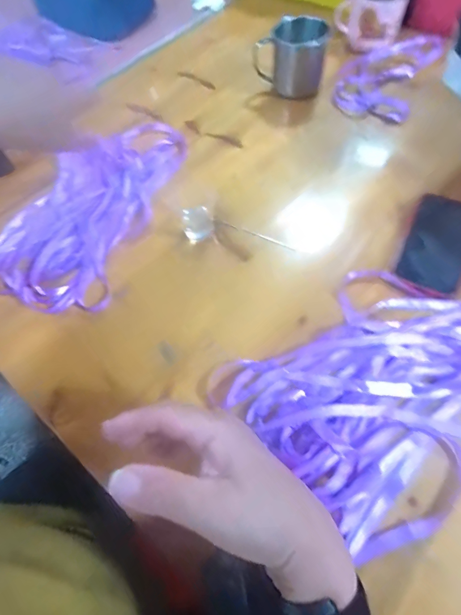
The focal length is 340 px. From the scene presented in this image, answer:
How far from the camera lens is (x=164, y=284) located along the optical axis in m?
0.38

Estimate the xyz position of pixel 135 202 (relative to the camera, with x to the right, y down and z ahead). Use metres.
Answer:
(-0.119, -0.132, 0.426)

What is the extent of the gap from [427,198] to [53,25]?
31.31 inches

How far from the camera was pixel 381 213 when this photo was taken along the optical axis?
1.360 ft

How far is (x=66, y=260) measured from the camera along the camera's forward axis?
39.1 cm

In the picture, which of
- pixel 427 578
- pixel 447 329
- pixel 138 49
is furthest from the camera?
pixel 138 49

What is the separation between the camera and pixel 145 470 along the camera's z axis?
0.18 metres

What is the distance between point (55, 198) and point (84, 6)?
19.05 inches

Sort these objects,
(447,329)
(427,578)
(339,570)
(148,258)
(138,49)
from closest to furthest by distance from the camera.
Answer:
(339,570), (427,578), (447,329), (148,258), (138,49)

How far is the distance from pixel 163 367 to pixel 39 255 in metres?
0.20

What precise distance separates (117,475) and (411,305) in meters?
0.30

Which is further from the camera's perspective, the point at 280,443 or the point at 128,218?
the point at 128,218

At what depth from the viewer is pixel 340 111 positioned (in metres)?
0.51

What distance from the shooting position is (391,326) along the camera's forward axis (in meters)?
0.33

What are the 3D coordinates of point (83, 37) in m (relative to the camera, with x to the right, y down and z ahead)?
(-0.296, -0.545, 0.683)

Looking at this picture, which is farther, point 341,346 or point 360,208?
point 360,208

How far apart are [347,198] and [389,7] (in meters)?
0.35

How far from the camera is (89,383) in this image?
13.08 inches

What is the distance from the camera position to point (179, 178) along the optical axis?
0.45 meters

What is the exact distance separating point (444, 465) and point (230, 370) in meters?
0.19

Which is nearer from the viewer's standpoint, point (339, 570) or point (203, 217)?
point (339, 570)

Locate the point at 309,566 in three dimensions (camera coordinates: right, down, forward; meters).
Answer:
(0.042, 0.137, 0.179)

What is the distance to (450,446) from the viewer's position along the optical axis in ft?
0.92
